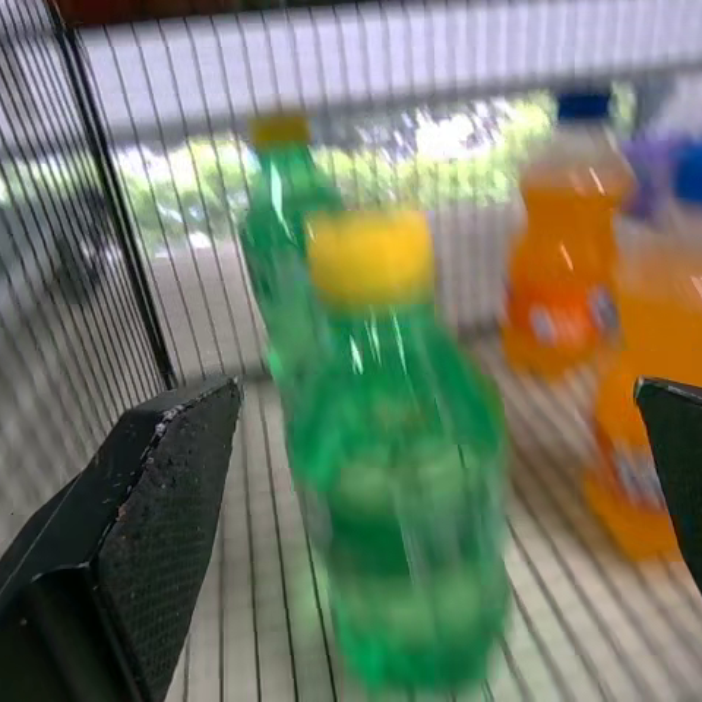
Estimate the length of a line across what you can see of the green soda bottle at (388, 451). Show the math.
Physical size ≈ 5.8 cm
Edges: (290, 454), (505, 449)
Apparent size = √((505 − 290)² + (454 − 449)²) = 215 px
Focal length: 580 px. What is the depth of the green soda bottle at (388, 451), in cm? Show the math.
Depth = focal length × physical size ÷ apparent size = 580 × 5.8 ÷ 215 = 15.6 cm
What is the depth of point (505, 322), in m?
0.35
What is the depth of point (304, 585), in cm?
24.1
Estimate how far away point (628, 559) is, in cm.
24.0
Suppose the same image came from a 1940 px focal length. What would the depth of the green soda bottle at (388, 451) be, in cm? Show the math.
Depth = focal length × physical size ÷ apparent size = 1940 × 5.8 ÷ 215 = 52.3 cm
